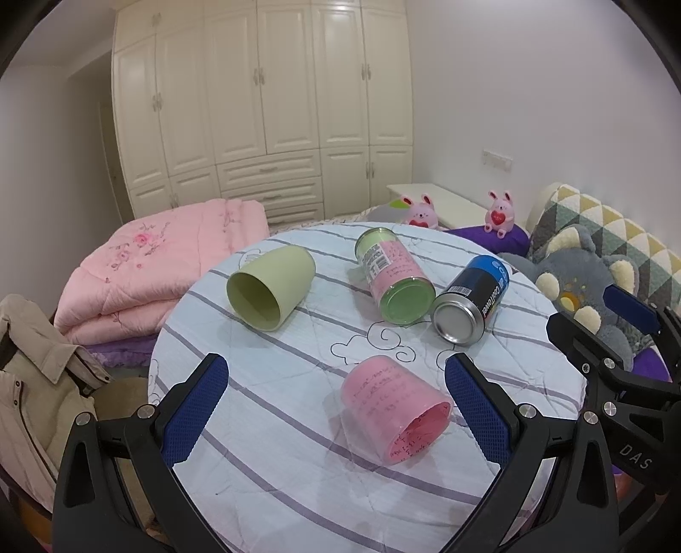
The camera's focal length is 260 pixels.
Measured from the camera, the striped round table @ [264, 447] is 17.6 cm away.
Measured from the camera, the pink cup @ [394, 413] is 14.9 cm away.
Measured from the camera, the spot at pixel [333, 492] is 14.4 cm away.
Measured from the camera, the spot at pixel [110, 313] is 68.2 cm away.
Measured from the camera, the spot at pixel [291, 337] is 28.8 cm away.
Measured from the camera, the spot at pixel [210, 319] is 31.5 cm away.
